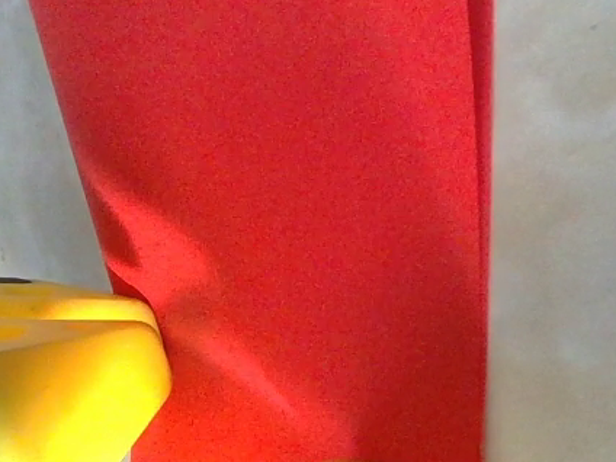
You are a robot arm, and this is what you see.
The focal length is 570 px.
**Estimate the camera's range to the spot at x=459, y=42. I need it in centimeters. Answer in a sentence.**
The spot at x=459, y=42 sits 6.8 centimeters from the camera.

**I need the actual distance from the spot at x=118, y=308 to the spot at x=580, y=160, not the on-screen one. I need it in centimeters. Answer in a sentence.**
Measured in 3D, the distance from the spot at x=118, y=308 to the spot at x=580, y=160 is 10.0 centimeters.

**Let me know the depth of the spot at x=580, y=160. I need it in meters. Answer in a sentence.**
The camera sees the spot at x=580, y=160 at a depth of 0.060 meters.

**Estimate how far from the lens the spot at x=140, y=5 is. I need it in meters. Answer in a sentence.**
The camera sees the spot at x=140, y=5 at a depth of 0.113 meters.

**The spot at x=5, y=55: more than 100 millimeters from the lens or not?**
Yes

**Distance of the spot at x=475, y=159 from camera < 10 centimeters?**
Yes

